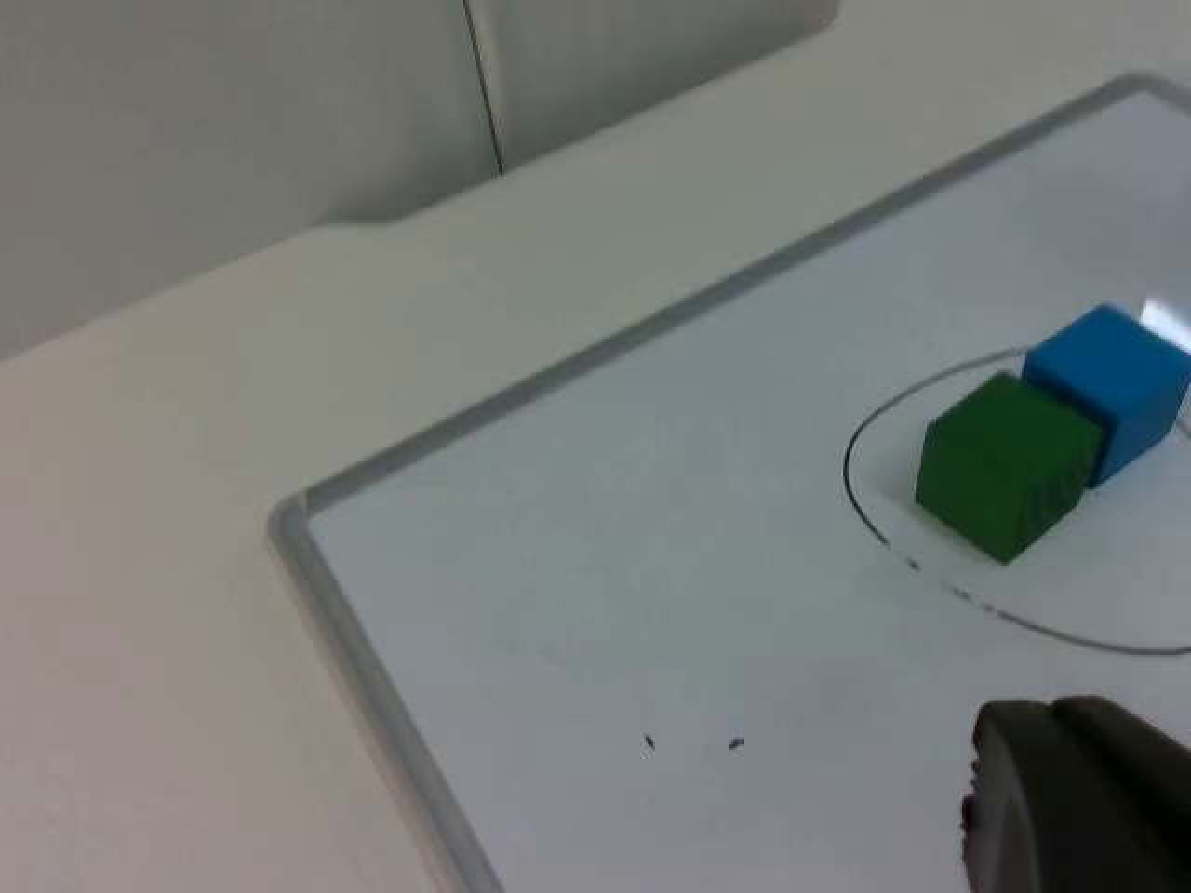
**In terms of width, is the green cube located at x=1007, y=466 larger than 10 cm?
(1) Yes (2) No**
2

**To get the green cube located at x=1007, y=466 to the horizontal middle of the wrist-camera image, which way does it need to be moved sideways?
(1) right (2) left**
2

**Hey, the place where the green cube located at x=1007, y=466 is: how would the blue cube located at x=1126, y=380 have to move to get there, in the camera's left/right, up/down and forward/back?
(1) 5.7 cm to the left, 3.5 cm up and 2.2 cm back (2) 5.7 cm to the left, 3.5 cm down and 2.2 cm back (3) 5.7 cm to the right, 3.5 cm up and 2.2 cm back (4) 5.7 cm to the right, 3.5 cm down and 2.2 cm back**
2

